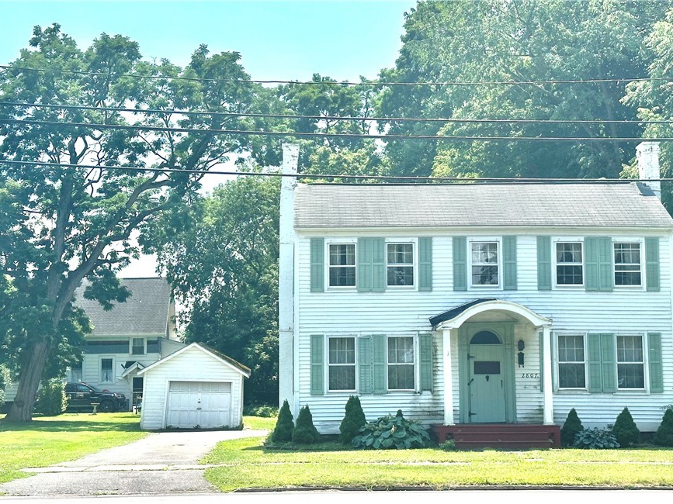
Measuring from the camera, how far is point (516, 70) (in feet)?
152

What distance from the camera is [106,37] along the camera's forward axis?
4582cm

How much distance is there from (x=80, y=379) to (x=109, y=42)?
829 inches

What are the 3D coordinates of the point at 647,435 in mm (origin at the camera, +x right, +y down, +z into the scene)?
(8296, 4895, 25470)

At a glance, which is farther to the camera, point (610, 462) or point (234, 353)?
point (234, 353)

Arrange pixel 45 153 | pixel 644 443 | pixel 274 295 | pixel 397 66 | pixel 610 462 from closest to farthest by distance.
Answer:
1. pixel 610 462
2. pixel 644 443
3. pixel 45 153
4. pixel 274 295
5. pixel 397 66

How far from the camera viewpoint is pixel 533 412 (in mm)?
25663

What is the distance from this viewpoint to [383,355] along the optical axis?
84.3 feet

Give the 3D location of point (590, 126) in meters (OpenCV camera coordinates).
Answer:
(12.07, -6.00, 45.54)

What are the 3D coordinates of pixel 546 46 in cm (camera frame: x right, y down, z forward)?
(1028, -1003, 4686)

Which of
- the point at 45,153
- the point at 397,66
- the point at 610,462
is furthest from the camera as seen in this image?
the point at 397,66

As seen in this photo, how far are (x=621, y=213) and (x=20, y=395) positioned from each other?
91.5ft

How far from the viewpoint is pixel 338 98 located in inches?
2476

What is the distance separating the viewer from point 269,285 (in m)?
52.2

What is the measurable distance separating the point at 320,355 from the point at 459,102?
28498 mm

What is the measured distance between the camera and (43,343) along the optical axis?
140ft

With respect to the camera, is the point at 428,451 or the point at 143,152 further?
the point at 143,152

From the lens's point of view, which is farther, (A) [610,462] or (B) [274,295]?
(B) [274,295]

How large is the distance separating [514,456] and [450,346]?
5.08 m

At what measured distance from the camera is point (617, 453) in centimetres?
2179

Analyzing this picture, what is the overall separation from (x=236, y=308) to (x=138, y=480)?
111 ft

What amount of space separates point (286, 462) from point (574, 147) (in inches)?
1114

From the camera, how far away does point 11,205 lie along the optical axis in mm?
41804
